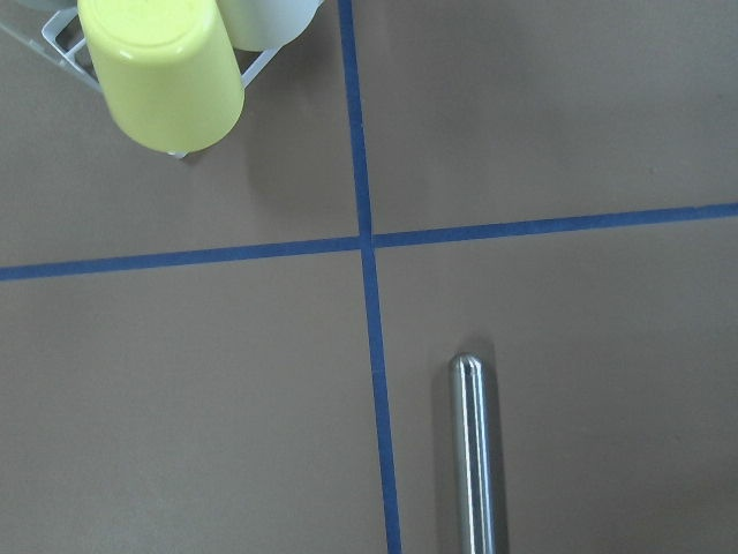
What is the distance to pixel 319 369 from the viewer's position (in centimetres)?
37.0

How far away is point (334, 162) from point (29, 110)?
0.704 ft

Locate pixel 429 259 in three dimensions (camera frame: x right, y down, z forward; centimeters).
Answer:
(4.1, -1.4, 36.6)

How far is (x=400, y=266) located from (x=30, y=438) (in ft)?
0.938

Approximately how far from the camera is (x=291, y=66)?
14.34 inches

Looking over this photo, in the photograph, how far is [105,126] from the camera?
0.368 meters

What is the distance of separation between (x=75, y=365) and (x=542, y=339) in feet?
1.060

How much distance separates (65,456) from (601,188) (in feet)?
1.358

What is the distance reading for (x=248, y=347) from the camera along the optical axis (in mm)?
370

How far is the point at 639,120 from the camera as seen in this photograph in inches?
14.20

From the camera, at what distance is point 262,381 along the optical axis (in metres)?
0.371

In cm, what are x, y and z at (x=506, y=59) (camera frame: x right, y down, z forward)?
(9.2, -14.9, 36.1)

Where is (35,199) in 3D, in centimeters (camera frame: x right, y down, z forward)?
(-23.1, -5.6, 37.0)

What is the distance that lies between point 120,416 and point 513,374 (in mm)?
274

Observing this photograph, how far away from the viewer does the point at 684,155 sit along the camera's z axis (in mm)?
361

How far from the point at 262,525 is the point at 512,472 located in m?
0.177

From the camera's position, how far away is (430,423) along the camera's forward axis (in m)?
0.368

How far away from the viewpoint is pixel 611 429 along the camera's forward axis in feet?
1.203
